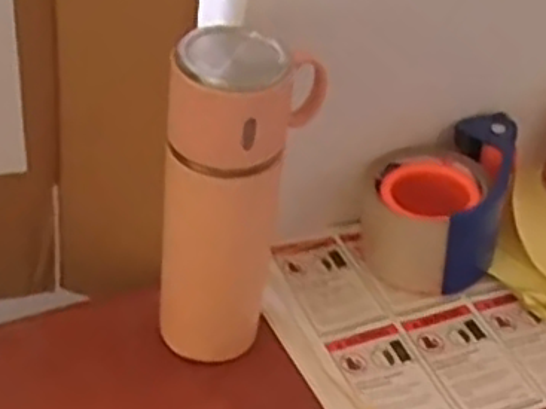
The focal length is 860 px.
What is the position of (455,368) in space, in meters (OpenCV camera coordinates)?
(0.123, 0.110, 0.585)

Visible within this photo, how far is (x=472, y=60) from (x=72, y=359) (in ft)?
2.160

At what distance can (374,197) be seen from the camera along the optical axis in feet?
2.047

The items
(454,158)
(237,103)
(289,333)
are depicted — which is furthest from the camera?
(454,158)

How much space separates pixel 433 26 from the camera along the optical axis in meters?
1.022

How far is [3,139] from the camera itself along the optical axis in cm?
59.7

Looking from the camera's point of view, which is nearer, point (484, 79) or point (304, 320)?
point (304, 320)

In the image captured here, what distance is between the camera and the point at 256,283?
54.2cm

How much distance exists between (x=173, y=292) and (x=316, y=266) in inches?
5.50

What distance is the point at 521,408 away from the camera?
563 mm

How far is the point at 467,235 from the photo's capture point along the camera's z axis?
61.9cm

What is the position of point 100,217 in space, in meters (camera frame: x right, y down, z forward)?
(-0.134, 0.010, 0.661)

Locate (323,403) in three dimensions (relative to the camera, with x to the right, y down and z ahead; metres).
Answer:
(0.033, 0.129, 0.558)

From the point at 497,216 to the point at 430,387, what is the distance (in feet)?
0.457

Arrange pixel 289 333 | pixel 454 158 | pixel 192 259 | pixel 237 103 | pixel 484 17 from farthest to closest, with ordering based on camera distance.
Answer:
pixel 484 17
pixel 454 158
pixel 289 333
pixel 192 259
pixel 237 103

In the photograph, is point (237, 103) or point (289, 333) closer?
point (237, 103)

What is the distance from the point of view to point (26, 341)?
573 millimetres

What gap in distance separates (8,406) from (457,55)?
71.9 centimetres

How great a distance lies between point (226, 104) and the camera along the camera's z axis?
439 mm

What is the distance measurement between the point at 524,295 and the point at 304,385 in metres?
0.182

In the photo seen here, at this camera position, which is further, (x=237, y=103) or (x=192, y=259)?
(x=192, y=259)

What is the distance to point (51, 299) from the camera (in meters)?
0.682

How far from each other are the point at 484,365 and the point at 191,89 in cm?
29.1
